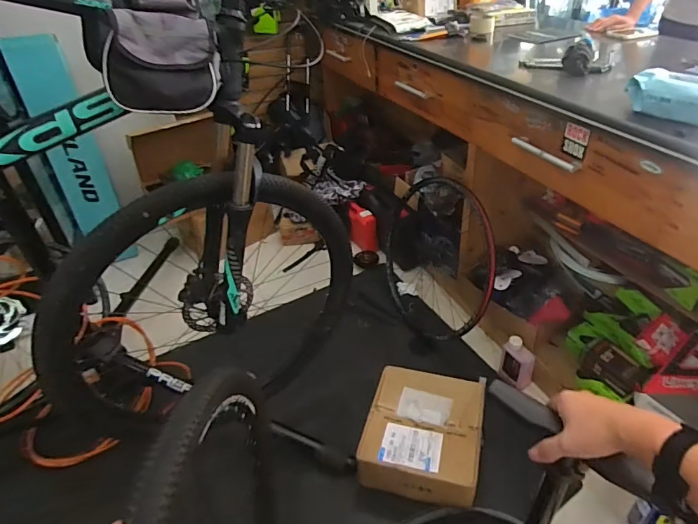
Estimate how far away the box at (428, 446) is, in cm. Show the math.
Endpoints: (433, 373), (411, 499)
True size ≈ 32.4 cm
Size in the image = sqrt((433 - 411)^2 + (499 - 373)^2) = 128 px
Focal length ≈ 440 px
Distance from the camera = focal length * true size / size in the image = 440 * 32.4 / 128 = 111.4 cm
